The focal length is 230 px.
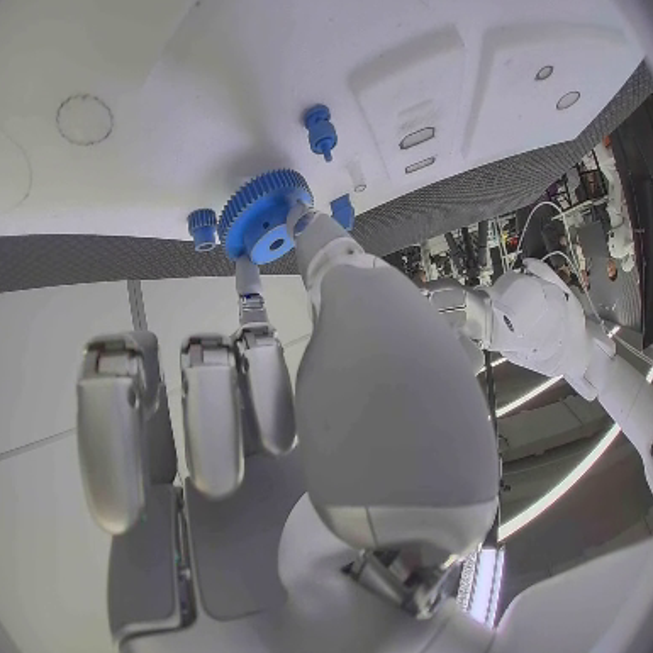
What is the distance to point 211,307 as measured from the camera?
3.318 ft

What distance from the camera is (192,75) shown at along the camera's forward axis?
0.05 metres

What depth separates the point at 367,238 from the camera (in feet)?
1.33

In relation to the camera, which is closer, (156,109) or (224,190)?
(156,109)

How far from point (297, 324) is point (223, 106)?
129.1cm

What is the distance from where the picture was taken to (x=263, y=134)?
0.328 feet

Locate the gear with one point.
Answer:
[263, 216]

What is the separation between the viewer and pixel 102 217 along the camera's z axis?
96 millimetres

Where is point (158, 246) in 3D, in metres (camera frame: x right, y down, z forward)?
(-0.158, -0.060, 0.175)

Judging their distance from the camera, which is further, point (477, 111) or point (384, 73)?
point (477, 111)

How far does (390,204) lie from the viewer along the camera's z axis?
0.26 m

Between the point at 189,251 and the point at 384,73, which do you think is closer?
the point at 384,73

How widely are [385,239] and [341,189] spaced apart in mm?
295

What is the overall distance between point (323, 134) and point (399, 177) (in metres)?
0.10

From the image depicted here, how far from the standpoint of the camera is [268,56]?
2.34 inches

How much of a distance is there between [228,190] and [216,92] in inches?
2.96

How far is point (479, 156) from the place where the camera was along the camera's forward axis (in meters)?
0.17

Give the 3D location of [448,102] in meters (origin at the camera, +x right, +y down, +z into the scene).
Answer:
(0.072, -0.099, 0.096)
